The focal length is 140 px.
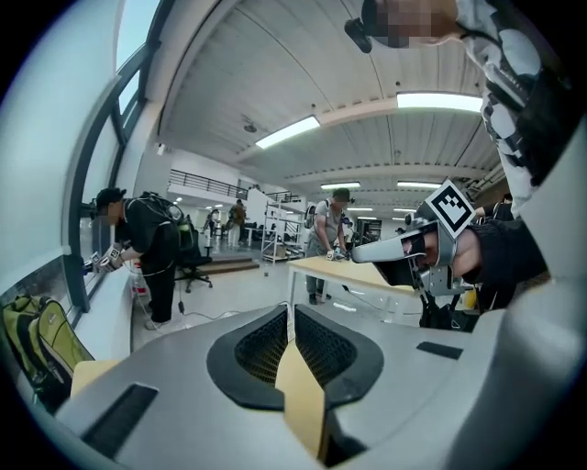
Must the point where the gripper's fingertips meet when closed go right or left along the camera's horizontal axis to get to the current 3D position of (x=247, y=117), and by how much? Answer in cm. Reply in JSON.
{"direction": "left", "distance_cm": 75.8}

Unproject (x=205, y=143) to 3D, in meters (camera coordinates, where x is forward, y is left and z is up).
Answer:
(2.460, 1.927, 2.133)

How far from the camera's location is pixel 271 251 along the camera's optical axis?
14.161 ft

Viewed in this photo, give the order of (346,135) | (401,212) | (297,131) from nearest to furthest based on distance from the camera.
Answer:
(297,131) < (346,135) < (401,212)

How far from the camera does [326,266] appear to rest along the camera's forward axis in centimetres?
119.8

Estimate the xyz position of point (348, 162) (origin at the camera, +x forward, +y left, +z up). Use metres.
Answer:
(3.017, -1.367, 1.855)

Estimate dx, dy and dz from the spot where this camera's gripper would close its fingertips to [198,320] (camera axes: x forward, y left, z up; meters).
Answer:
(1.079, 1.002, -0.821)

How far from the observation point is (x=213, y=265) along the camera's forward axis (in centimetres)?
270.8

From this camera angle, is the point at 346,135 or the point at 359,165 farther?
the point at 359,165

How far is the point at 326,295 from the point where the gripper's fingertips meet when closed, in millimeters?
2131

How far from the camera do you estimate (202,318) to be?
123.1 cm

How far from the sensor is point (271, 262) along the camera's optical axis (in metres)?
4.185

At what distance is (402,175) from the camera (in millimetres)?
2901

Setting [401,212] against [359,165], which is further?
[401,212]

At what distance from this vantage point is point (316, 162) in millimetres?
3211

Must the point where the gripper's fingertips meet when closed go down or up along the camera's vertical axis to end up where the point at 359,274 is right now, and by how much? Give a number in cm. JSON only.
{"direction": "down", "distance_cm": 22.6}

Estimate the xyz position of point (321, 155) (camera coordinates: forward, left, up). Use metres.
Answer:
(2.880, -0.675, 1.914)

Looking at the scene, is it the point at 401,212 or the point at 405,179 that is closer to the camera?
the point at 405,179

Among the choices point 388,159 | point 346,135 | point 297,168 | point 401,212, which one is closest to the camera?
point 346,135

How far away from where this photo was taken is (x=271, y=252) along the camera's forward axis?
430.7 cm

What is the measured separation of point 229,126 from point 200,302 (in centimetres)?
294.7

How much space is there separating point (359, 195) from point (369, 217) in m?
1.021

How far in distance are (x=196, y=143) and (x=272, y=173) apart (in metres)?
2.344

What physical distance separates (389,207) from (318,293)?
4.537 m

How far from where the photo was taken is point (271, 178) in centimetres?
420.2

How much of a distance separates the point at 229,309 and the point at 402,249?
185.9 cm

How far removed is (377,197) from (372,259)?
17.808 ft
